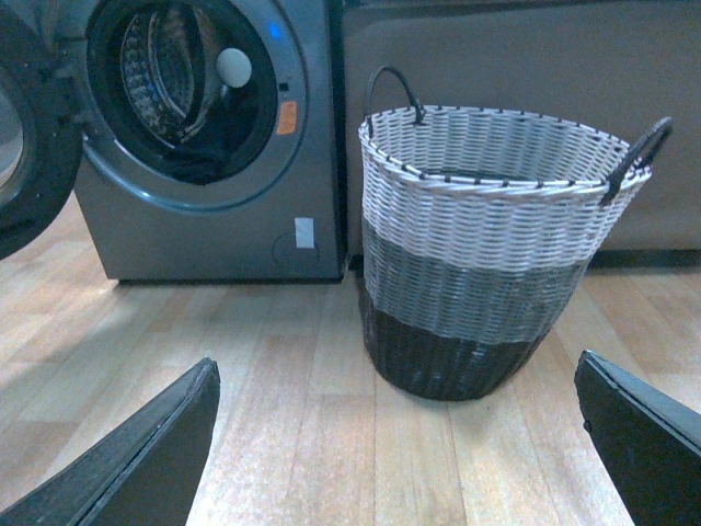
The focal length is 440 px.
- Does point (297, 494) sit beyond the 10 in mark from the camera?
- yes
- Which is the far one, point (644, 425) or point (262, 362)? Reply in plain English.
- When point (644, 425) and point (262, 362) are compared by camera distance, the farther is point (262, 362).
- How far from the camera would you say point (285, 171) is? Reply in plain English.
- The camera is separated from point (285, 171) by 34.6 in.
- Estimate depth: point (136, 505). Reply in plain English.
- The distance from the camera to point (136, 505) comes out to 2.8 in.
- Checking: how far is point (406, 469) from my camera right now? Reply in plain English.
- The depth of point (406, 469) is 26.7 in.
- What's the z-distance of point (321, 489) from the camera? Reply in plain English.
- As far as I can tell, point (321, 489) is 25.5 in from the camera.
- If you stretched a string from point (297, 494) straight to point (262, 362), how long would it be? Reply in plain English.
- The 3D distance between point (297, 494) and point (262, 362) comes to 12.4 in.
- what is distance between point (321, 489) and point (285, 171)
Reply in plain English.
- A string stretched from point (321, 489) to point (285, 171) would measure 22.9 in.
